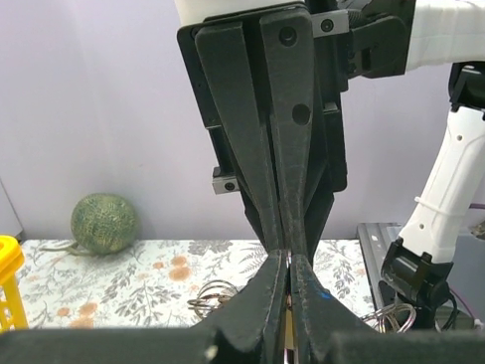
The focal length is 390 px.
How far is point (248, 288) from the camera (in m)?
0.10
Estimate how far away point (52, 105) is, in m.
0.72
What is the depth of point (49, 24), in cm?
65.3
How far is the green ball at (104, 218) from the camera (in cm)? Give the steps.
Real size ≈ 11.3 cm
Opposite edges: (104, 194), (104, 254)
Apparent size = 254 - 194 = 60 px
Distance = focal length × real size / apparent size = 390 × 11.3 / 60 = 73.5 cm
